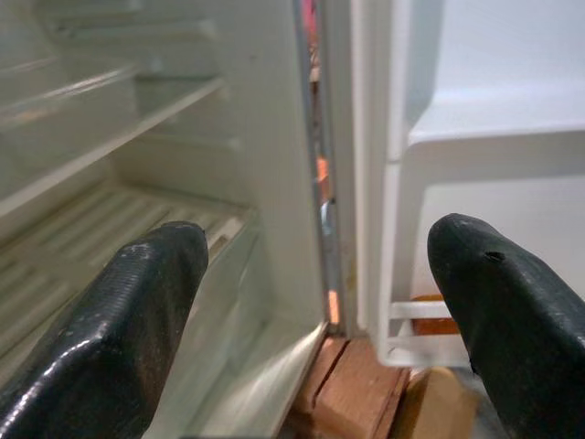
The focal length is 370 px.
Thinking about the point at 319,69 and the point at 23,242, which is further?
the point at 23,242

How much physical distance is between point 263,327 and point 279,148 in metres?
0.325

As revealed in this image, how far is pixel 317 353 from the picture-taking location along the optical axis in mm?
622

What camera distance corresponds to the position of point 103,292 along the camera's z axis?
6.2 centimetres

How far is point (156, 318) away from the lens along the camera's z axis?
6.9 cm

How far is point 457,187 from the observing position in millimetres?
428

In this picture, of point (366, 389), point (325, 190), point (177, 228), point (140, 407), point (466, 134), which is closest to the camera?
point (140, 407)

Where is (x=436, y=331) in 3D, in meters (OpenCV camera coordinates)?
(0.185, 0.147, 0.481)

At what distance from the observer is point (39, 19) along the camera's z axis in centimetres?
44.6

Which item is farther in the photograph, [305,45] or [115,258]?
[305,45]

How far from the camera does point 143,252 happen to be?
0.237 feet

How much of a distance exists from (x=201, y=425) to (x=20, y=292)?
285mm

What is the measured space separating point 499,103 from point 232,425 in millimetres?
502

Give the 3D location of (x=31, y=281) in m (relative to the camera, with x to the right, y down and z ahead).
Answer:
(-0.298, 0.069, 0.409)

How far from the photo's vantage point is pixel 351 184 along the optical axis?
42.7cm

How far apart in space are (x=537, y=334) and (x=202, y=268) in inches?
3.04

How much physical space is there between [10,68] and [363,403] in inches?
26.13

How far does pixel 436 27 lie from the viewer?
311 millimetres

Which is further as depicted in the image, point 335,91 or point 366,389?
point 366,389

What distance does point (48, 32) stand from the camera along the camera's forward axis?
1.482 ft

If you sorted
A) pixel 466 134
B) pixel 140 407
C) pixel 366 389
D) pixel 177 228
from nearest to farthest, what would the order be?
pixel 140 407
pixel 177 228
pixel 466 134
pixel 366 389

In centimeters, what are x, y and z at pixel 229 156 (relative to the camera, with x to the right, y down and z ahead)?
(-8.5, -8.1, 47.2)

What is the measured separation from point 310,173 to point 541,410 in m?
0.393
